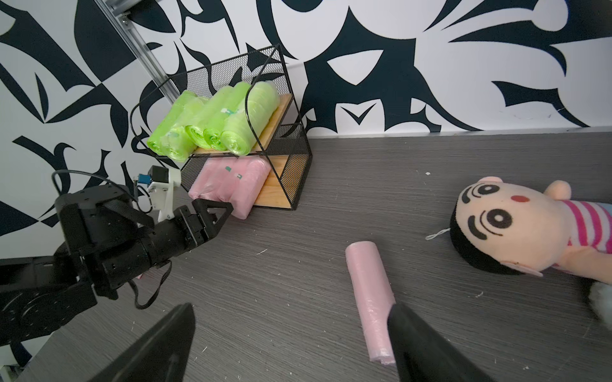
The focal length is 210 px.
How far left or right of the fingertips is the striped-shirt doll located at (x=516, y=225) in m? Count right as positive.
0.240
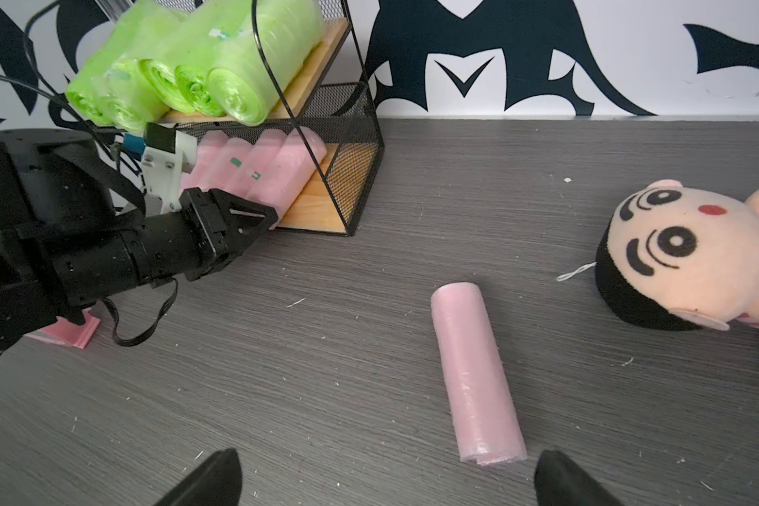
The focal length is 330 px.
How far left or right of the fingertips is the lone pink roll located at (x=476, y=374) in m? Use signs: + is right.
0.066
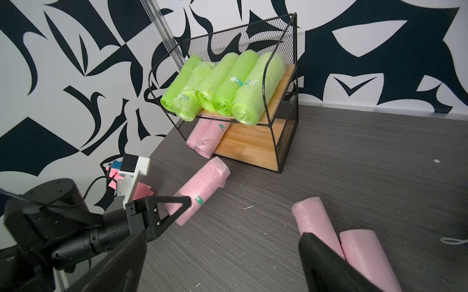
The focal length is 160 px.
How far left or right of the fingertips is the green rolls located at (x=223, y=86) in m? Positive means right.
-0.006
